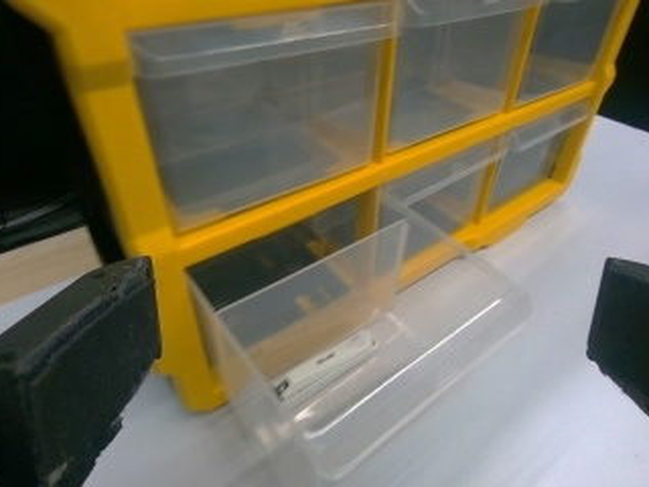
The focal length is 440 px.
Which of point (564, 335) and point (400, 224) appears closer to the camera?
point (400, 224)

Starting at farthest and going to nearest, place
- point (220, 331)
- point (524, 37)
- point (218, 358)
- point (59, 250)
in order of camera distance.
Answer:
1. point (59, 250)
2. point (524, 37)
3. point (218, 358)
4. point (220, 331)

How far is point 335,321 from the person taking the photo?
0.828ft

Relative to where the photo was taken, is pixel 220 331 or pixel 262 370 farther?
pixel 262 370

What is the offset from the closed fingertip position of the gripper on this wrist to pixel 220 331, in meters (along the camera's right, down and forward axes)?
(-0.054, 0.028, 0.065)

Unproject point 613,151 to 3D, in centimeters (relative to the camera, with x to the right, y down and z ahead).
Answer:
(35.3, -11.3, 52.6)

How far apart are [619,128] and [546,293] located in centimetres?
38.3

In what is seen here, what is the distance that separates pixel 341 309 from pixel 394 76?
12.7 cm

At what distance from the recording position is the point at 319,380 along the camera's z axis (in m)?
0.26

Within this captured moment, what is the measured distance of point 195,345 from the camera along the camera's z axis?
0.21 metres

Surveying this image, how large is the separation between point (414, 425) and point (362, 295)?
0.08 meters

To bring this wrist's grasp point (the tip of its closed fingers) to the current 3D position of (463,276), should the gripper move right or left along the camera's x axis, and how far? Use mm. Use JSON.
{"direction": "right", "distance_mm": 58}

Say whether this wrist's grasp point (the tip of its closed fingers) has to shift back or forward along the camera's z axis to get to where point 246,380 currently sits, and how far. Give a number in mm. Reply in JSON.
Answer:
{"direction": "forward", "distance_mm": 62}

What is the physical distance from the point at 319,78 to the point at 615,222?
0.36 m

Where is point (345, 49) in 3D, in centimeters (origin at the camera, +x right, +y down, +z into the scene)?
(0.9, -8.5, 19.3)

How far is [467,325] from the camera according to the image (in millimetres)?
177

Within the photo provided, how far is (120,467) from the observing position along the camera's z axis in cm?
23.3

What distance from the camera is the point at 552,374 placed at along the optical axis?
10.97 inches

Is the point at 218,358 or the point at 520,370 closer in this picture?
the point at 218,358

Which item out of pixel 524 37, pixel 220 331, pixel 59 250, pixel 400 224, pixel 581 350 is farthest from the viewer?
pixel 59 250

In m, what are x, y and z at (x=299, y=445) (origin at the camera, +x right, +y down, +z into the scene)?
(-0.009, 0.069, 0.150)

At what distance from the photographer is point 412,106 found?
0.24 meters

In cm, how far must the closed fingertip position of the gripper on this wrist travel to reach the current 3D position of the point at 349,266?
11.4

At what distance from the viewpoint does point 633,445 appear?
243 mm

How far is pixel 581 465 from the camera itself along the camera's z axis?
23.4 cm

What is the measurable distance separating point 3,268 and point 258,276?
23.6cm

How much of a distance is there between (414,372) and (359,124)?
0.12 metres
